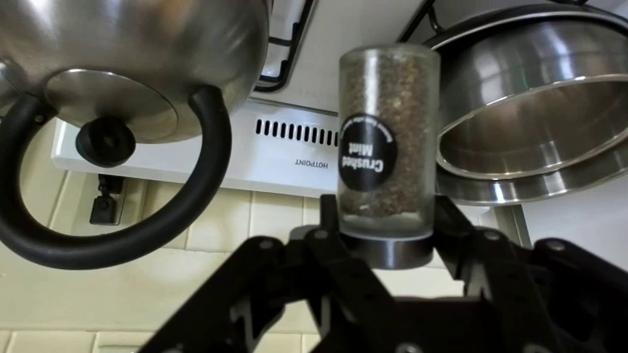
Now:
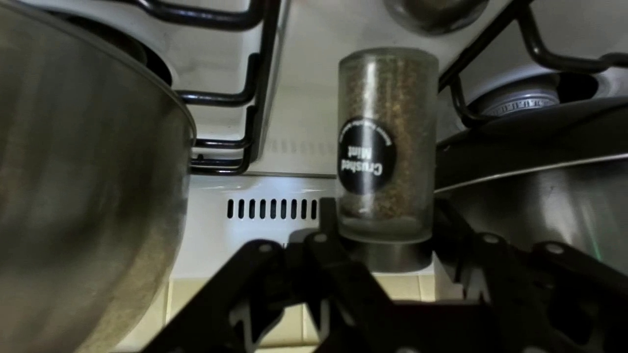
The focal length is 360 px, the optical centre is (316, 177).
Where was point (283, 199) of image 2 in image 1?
[299, 125]
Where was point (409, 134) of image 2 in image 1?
moved
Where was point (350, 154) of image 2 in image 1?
moved
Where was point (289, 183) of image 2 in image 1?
[306, 115]
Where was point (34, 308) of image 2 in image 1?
[212, 37]
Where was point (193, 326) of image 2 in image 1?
on the gripper
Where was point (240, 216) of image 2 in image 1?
[266, 133]
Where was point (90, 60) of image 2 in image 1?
out of view
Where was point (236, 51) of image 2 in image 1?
out of view
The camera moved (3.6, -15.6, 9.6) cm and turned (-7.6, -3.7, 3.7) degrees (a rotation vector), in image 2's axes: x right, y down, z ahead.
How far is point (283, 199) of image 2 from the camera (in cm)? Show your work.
Same point in image 1: (299, 125)
Lens distortion: small
Corrected for the turn = (299, 125) rotated by (7.6, 3.7, -3.7) degrees = (317, 76)
Disparity in y = 76 - 199 = -123 px
Pixels from centre = 76 - 177 = -101 px
Depth = (focal length * move down - pixels from centre * move ahead) / disparity = (360 * (-15.6) - (-101) * 9.6) / (-123) = (-5616 - (-969.6)) / (-123) = -4646.4 / (-123) = 37.8 cm
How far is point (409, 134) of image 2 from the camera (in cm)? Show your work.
Same point in image 1: it moved, so can't triangulate
Depth by eye: about 13.3 cm
